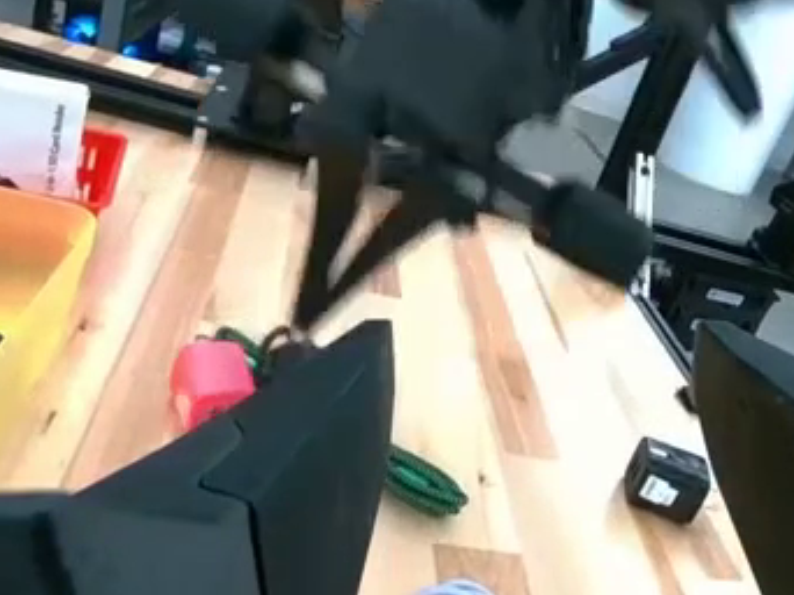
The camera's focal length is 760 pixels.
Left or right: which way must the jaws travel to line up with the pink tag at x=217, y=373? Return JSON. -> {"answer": "left"}
